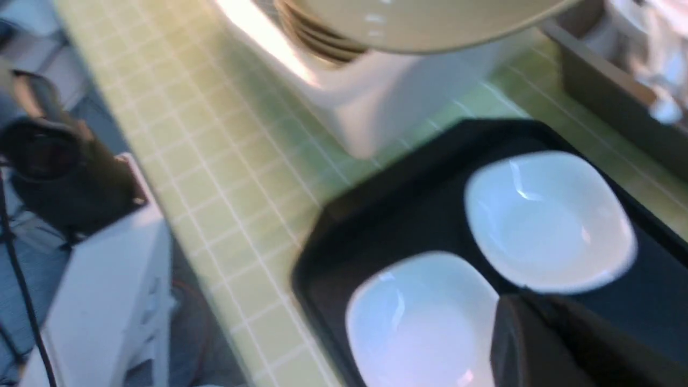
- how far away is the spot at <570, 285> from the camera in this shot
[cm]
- 39.4 centimeters
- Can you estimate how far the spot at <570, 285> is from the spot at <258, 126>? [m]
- 0.366 meters
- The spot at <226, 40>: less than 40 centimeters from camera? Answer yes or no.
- no
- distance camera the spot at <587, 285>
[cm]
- 39.5 centimeters
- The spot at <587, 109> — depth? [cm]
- 50.7 centimeters
